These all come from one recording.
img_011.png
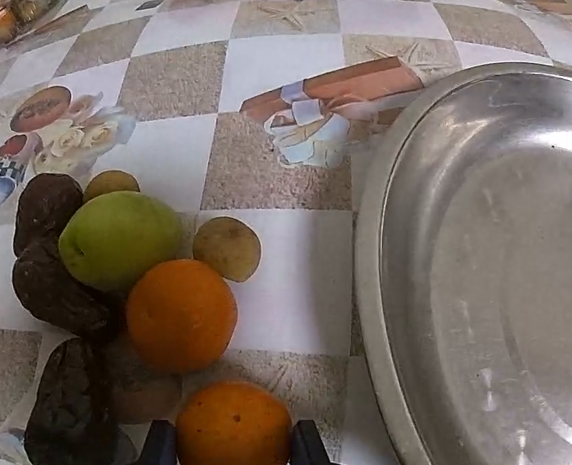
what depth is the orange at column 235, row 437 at 10.5 cm or so.
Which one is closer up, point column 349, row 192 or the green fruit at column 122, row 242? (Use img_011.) That would be the green fruit at column 122, row 242.
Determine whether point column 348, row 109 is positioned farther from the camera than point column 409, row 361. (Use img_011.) yes
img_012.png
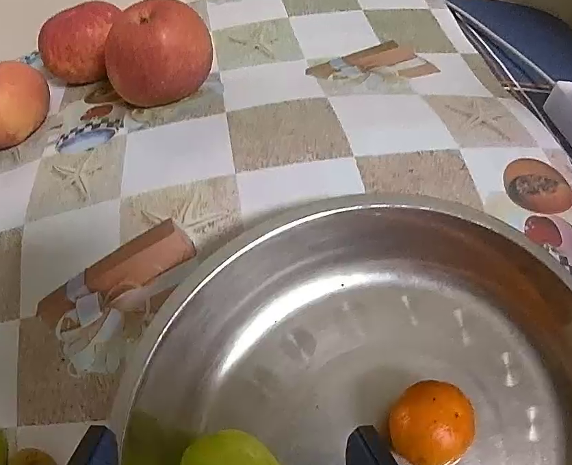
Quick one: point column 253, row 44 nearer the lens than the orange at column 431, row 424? no
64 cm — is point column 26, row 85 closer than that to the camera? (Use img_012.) yes
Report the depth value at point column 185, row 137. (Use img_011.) About 20.9 cm from the camera.
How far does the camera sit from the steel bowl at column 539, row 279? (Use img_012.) Close to 17.4 cm.
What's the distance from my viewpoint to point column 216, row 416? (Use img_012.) The depth is 16.6 cm.
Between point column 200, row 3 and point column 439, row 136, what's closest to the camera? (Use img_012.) That would be point column 439, row 136.
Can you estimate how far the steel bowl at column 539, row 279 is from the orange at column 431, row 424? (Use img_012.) I get 9.1 cm.
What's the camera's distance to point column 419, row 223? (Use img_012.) Estimated at 18.9 cm.
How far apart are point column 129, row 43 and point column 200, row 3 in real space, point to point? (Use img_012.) About 15.5 cm, straight-line.
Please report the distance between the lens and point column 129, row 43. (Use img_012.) Roughly 24.1 cm.
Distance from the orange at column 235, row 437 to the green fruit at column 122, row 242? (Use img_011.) Looks like 7.6 cm.
